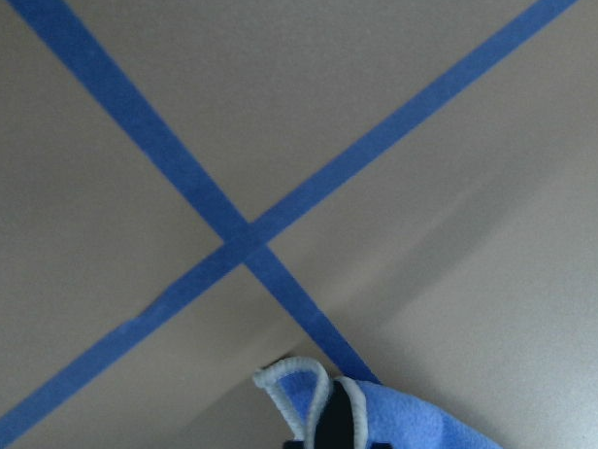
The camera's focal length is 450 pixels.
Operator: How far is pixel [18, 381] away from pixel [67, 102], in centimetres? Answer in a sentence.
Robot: Measured in 3D, the distance from pixel [18, 381] to pixel [67, 102] is 9.4 cm.
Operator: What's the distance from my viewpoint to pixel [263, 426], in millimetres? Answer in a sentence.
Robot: Pixel [263, 426] lies at roughly 197 mm from the camera.
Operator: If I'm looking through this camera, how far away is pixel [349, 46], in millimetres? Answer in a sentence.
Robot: From where the picture was taken, pixel [349, 46] is about 146 mm away.
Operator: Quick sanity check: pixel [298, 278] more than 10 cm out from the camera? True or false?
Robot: true
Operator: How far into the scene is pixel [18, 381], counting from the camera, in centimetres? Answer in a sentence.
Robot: In this image, the depth of pixel [18, 381] is roughly 14.9 cm.
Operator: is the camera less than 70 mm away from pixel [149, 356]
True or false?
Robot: false
